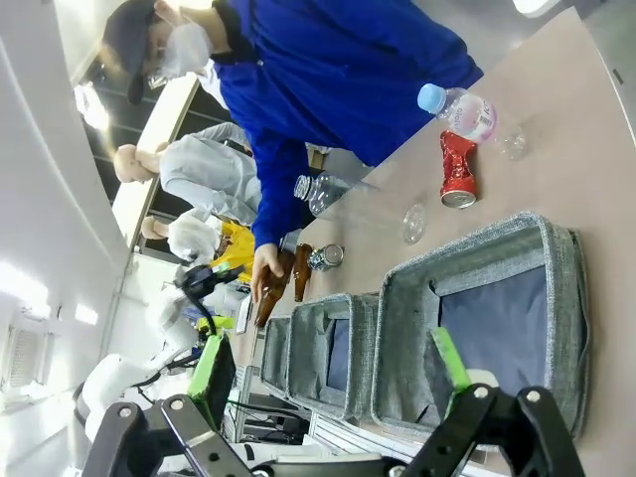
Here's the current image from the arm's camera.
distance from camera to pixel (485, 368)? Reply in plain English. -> Maybe 0.39 metres.
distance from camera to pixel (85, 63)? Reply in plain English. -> Maybe 2.62 metres.
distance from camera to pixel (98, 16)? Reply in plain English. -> Maybe 2.45 metres.
